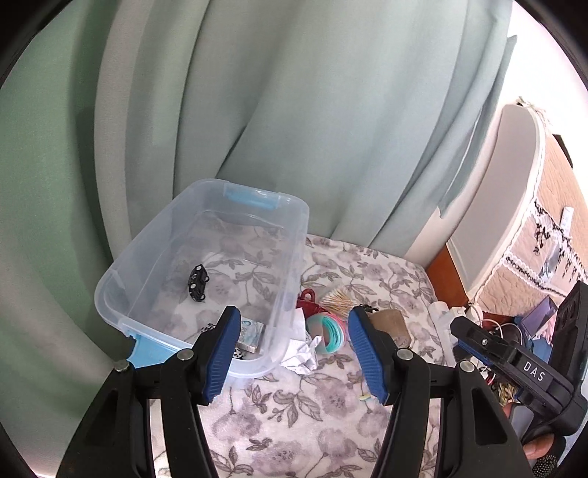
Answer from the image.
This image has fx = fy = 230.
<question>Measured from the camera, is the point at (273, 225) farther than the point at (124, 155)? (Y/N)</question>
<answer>Y.</answer>
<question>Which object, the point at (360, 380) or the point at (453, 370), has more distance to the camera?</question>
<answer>The point at (360, 380).</answer>
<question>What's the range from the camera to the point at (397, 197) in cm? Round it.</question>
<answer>45 centimeters.</answer>
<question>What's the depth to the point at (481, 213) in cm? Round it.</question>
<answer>40 centimeters.</answer>
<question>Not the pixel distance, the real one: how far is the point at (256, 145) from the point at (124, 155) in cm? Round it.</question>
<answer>24 centimeters.</answer>
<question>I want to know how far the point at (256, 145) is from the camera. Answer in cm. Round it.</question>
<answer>38 centimeters.</answer>
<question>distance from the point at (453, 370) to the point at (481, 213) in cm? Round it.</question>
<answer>53 centimeters.</answer>
